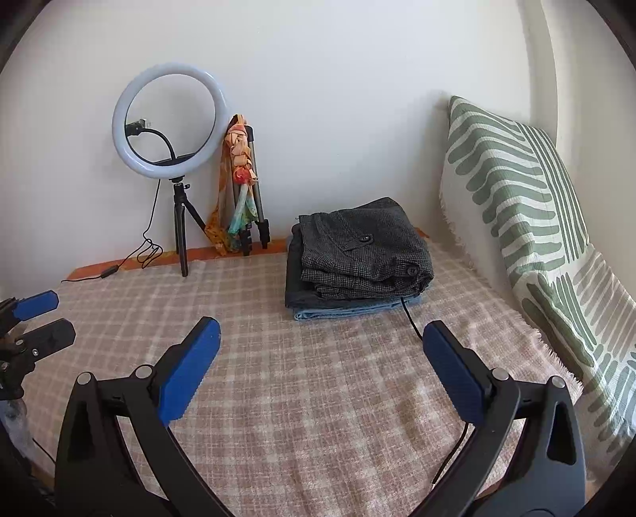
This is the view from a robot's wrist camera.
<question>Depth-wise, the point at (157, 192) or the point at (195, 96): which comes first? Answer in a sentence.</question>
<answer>Of the point at (157, 192) and the point at (195, 96), the shallower in depth is the point at (195, 96).</answer>
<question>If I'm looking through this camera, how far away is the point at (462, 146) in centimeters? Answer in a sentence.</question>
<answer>The point at (462, 146) lies at roughly 51.6 centimeters from the camera.</answer>
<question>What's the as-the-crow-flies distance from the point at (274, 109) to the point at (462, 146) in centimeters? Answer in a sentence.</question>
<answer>The real-world distance between the point at (274, 109) and the point at (462, 146) is approximately 47.9 centimeters.</answer>
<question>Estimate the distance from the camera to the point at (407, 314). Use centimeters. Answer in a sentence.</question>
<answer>The point at (407, 314) sits 37.0 centimeters from the camera.</answer>
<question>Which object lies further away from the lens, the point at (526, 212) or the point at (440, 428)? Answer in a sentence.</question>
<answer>Of the point at (526, 212) and the point at (440, 428), the one farther from the camera is the point at (526, 212).</answer>
